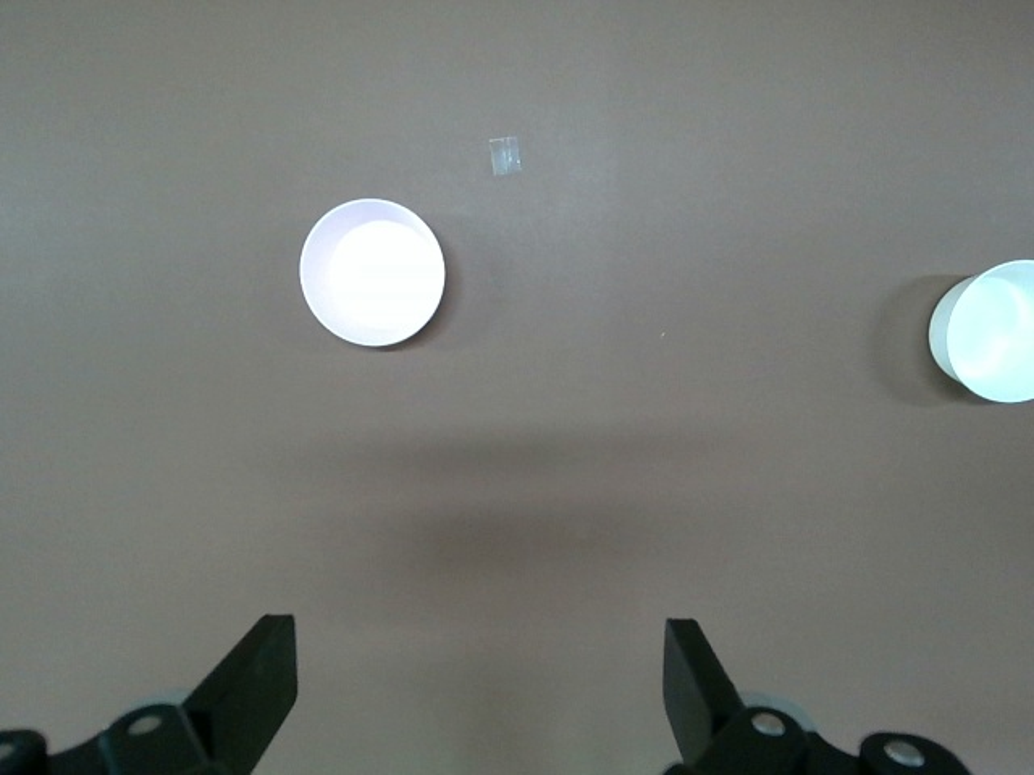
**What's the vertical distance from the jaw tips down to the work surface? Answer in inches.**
about 16.2 inches

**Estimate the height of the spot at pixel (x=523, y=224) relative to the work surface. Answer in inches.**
about 0.0 inches

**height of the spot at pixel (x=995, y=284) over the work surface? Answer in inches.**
about 0.7 inches

